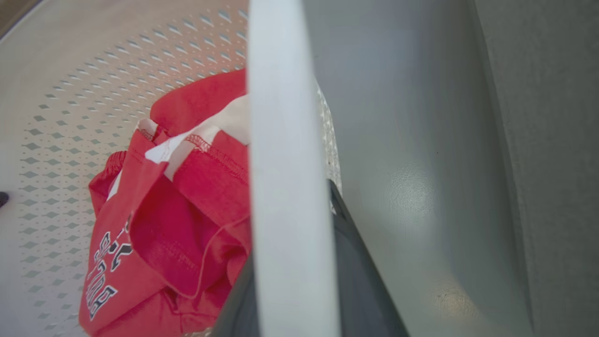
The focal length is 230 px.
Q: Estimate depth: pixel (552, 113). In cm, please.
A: 13.7
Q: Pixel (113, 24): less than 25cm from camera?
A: Yes
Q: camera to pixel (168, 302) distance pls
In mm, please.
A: 127
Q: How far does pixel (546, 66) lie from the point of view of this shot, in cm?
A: 14.0
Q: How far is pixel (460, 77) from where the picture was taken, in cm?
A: 16.5
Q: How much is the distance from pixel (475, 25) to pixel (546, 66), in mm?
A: 55
